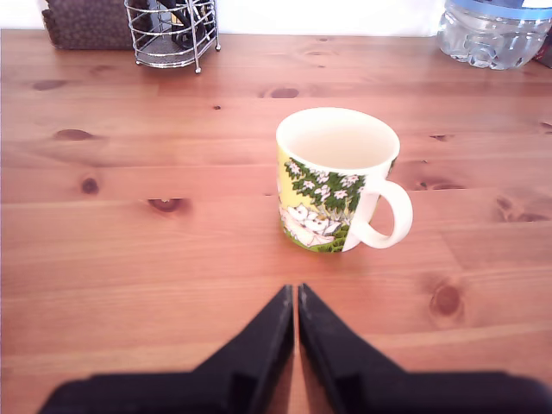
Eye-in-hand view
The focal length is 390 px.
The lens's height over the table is 21.4 cm.
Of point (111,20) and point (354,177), point (111,20) is lower.
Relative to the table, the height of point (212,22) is 3.0 cm.
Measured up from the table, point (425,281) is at 0.0 cm.
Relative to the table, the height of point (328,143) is 5.0 cm.
